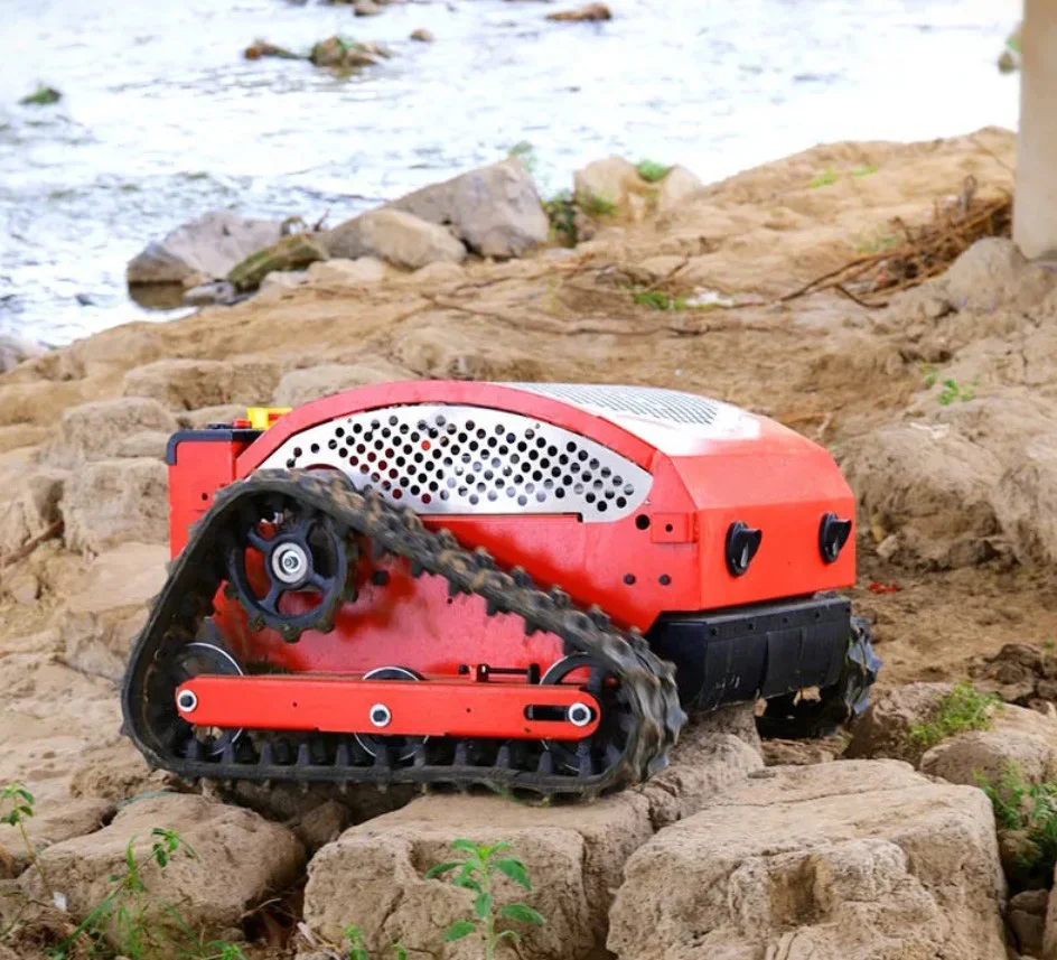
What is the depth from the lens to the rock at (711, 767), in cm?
694.5
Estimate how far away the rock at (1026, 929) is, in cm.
581.5
